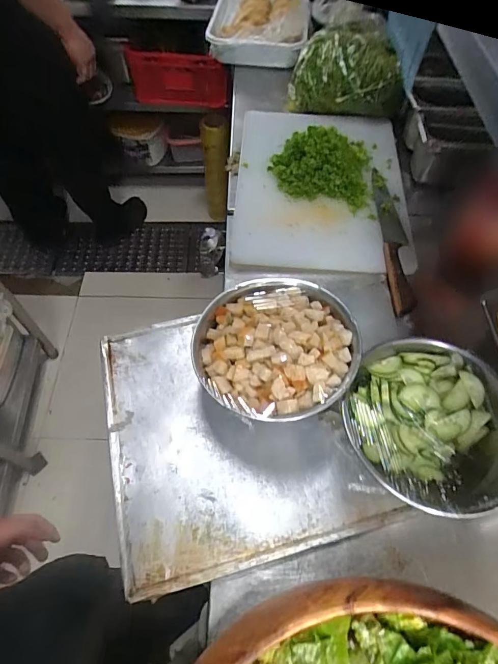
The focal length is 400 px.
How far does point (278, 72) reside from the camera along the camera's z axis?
1047 mm

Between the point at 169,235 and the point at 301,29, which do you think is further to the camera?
the point at 169,235

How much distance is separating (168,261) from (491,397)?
5.423ft

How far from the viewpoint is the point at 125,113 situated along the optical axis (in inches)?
66.36

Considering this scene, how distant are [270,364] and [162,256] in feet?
5.279

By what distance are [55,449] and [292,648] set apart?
1.249 meters

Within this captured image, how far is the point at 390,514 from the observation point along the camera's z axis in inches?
18.00

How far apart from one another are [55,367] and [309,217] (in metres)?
1.211

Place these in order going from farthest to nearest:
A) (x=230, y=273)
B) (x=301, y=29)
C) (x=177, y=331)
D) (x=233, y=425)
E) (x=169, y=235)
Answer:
(x=169, y=235) > (x=301, y=29) > (x=230, y=273) > (x=177, y=331) > (x=233, y=425)

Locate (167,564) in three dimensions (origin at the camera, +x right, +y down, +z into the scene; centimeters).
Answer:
(-8.7, 25.0, 43.6)

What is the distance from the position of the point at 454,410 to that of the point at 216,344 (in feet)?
0.958

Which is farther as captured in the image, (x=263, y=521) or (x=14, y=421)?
(x=14, y=421)

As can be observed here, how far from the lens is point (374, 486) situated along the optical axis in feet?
1.465

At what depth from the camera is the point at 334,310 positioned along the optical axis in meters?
0.512

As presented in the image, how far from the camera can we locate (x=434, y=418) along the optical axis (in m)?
0.477

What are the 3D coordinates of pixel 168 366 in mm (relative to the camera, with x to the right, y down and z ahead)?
(-113, 48, 568)

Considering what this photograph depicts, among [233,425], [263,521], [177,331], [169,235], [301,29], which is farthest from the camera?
[169,235]

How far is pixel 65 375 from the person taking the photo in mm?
1506

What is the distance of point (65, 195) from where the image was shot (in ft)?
5.962

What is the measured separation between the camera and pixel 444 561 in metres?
0.540

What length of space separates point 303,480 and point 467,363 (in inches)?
9.53

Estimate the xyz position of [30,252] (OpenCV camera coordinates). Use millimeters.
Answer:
(-975, -356, 1810)
